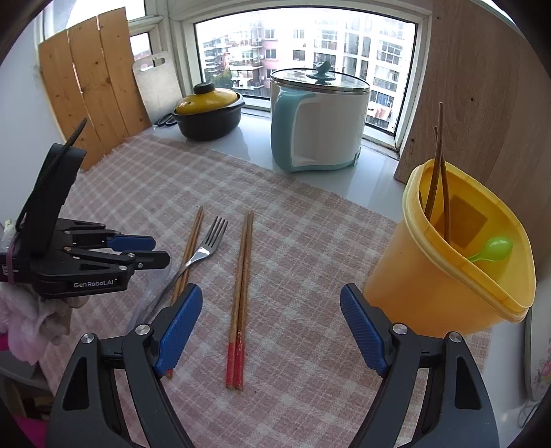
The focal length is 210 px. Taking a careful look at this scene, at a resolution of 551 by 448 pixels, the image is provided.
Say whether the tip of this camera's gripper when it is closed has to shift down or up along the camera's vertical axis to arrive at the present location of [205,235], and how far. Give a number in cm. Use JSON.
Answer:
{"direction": "up", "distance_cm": 2.8}

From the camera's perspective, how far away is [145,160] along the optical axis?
399mm

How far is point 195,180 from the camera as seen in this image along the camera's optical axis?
34.0 centimetres

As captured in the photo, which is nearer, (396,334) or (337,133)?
(396,334)

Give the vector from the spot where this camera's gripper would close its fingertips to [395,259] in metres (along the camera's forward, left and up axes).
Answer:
(0.007, -0.090, 0.014)

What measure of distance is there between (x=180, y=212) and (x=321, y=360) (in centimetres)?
27.0

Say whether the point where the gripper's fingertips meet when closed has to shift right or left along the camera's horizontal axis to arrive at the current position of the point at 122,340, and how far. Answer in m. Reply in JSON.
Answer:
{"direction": "left", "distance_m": 0.064}

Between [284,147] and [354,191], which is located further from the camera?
[354,191]

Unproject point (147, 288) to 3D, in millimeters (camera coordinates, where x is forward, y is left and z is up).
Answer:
(221, 152, -73)

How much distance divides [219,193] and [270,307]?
18.9cm

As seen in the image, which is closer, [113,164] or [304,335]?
[304,335]

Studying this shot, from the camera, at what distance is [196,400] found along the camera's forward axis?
146mm

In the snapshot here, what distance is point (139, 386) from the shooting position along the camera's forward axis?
0.141 feet

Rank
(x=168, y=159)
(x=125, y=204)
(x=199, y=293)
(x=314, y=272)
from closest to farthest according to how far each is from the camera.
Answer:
(x=199, y=293), (x=314, y=272), (x=125, y=204), (x=168, y=159)

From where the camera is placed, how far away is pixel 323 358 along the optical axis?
0.570 feet

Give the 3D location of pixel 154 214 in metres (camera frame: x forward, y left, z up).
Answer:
(0.296, 0.184, 0.023)

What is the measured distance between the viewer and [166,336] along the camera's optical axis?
6.9 cm

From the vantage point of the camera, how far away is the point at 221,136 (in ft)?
1.431

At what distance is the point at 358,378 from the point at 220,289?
175 millimetres

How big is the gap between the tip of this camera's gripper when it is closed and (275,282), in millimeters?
101

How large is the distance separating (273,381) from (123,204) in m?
0.365

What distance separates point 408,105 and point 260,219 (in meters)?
0.373

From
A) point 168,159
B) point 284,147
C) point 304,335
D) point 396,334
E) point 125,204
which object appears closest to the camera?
point 396,334

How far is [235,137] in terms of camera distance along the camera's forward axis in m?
0.434

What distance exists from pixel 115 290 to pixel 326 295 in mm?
200

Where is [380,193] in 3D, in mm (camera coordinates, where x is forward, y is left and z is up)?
(315, -179, 59)

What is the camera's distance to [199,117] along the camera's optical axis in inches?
14.57
